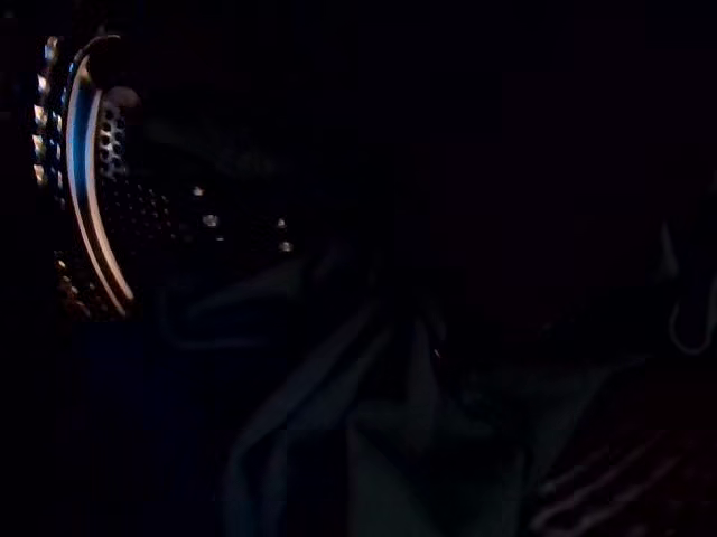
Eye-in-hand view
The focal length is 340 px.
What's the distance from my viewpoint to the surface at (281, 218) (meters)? Around 0.111m.
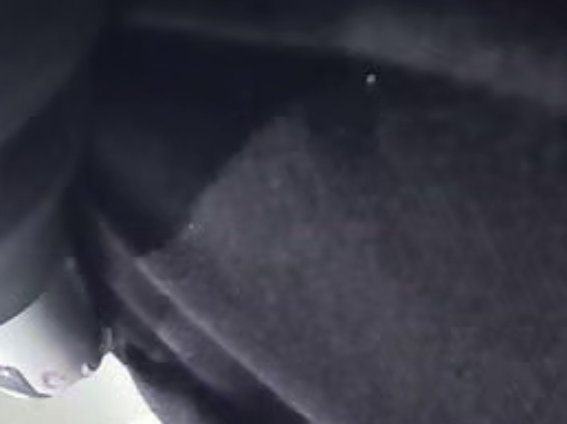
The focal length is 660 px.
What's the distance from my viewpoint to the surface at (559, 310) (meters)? Around 0.070m.
